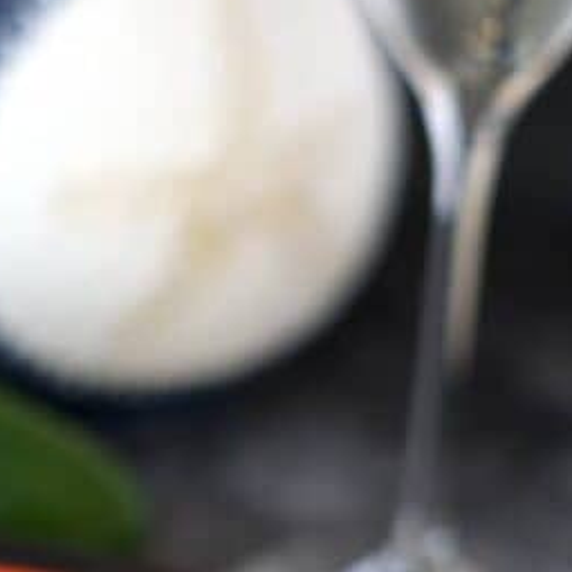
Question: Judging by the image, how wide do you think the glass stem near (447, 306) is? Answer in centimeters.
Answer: 1.0 cm

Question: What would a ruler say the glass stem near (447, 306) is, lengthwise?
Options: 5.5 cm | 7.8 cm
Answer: 7.8 cm

